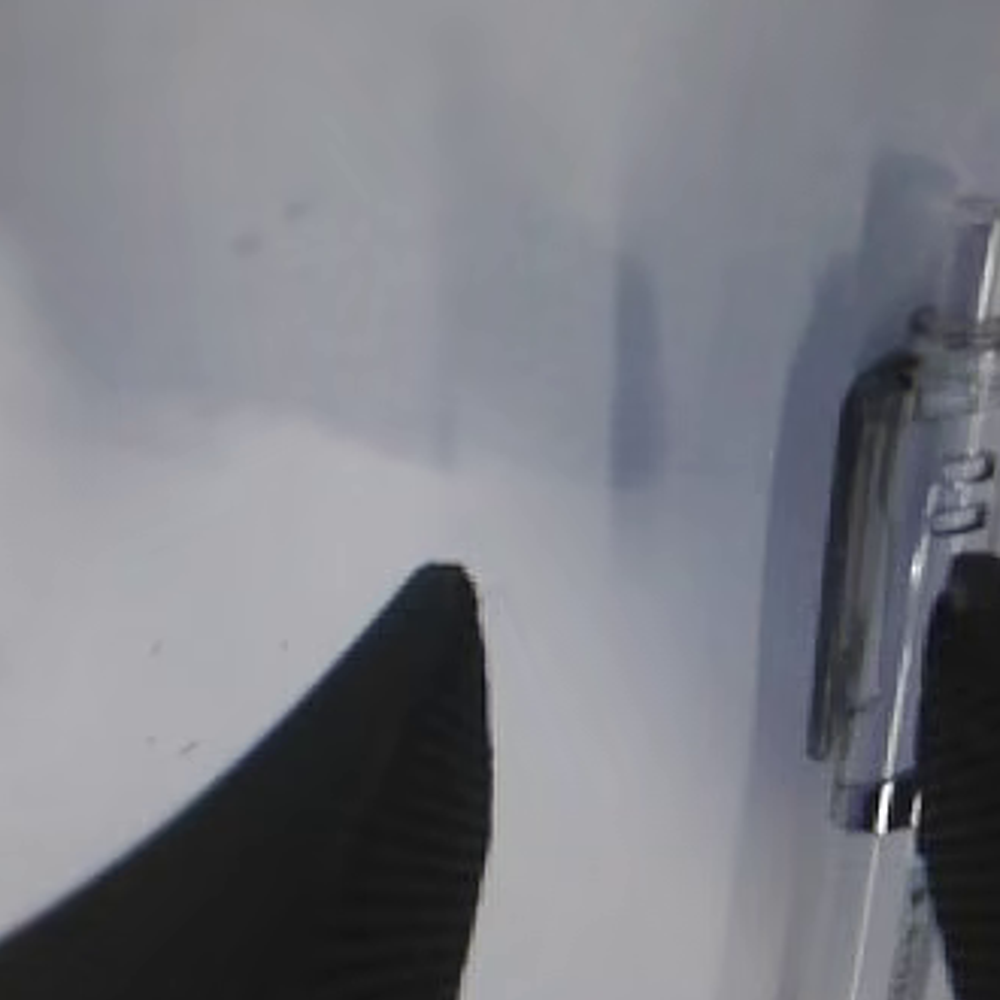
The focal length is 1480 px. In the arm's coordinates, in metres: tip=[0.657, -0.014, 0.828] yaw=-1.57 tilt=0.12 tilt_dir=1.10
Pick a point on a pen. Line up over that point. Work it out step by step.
Pen: pixel (931, 410)
Spot straight below the gripper: (717, 445)
Gap right in the image: about 0.021 m
Gap up in the image: about 0.008 m
Image right, in the arm's axes = (cos(yaw), sin(yaw)) = (cos(-1.57), sin(-1.57)) = (0.001, -1.000)
Image up, in the arm's axes = (-sin(yaw), cos(yaw)) = (1.000, 0.001)
Move = gap right * image right + gap up * image up = 0.021 * (0.001, -1.000) + 0.008 * (1.000, 0.001) = (0.008, -0.021) m
Goal = tip + move = (0.657, -0.014) + (0.008, -0.021) = (0.665, -0.035) m
Distance to move = sqrt(0.008^2 + (-0.021)^2) = 0.022 m
Lined up to begin with (within 0.02 m)? 0.022 >= 0.02, so no
